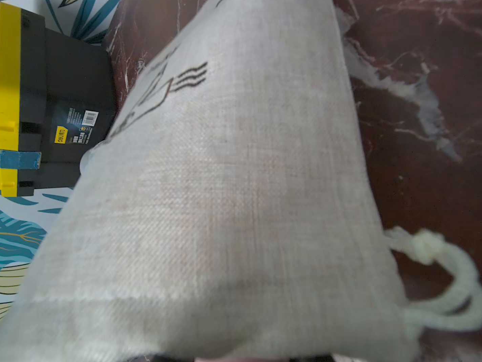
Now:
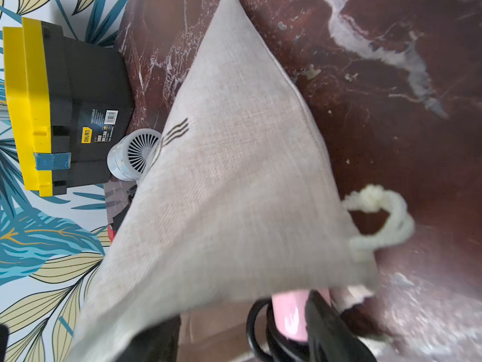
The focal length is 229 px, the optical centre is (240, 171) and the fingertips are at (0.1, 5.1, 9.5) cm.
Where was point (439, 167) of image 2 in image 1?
[449, 217]
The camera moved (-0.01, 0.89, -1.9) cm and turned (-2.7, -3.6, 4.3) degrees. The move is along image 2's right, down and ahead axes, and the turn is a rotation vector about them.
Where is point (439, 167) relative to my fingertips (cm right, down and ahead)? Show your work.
In image 1: (449, 217)
Lens distortion: small
With the camera's turn undone = (449, 217) rotated by (2.7, 3.6, -4.3) degrees = (478, 191)
Disparity in x = 478 - 439 = 39 px
Pixels from centre = 478 - 240 = 238 px
Depth = (focal length * move right - pixels from centre * move ahead) / disparity = (229 * (-0.01) - 238 * (-1.9)) / 39 = (-2.29 - (-452.2)) / 39 = 449.91 / 39 = 11.5 cm
Right of the camera = (x - centre x) * depth / focal length = (439 - 240) * 11.5 / 229 = 10.0 cm
Down from the camera = (y - centre y) * depth / focal length = (167 - 171) * 11.5 / 229 = -0.2 cm
Offset = (right, down, depth) - fingertips = (10.0, -0.2, 11.5) - (0.1, 5.1, 9.5) = (9.9, -5.3, 2.0) cm
Between the fingers? no
